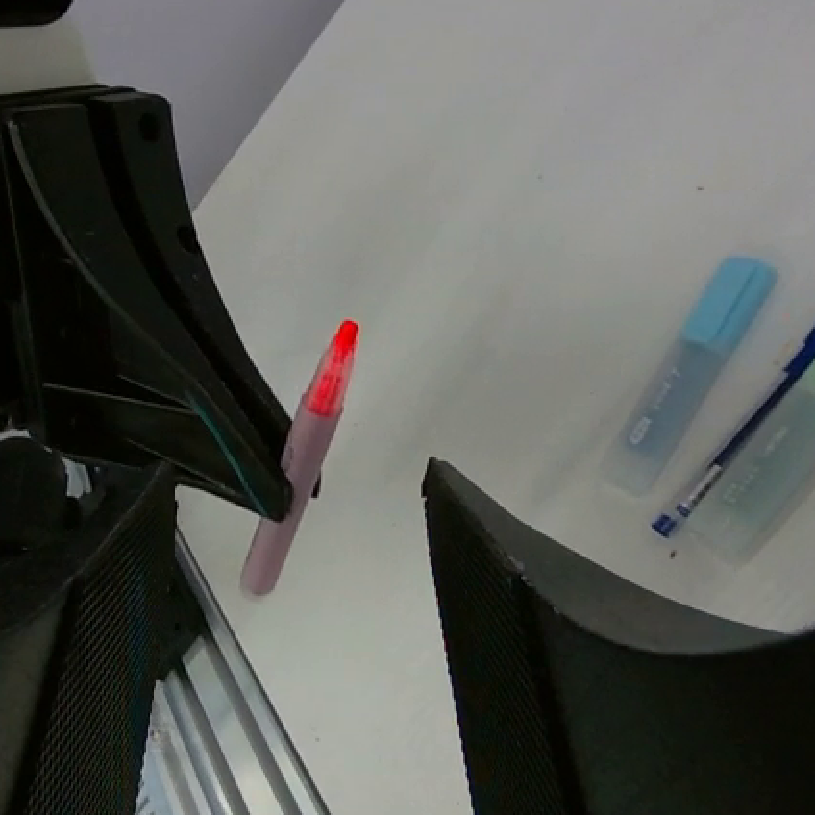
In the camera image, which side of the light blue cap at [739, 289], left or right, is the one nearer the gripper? left
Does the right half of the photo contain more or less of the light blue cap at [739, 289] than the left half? more
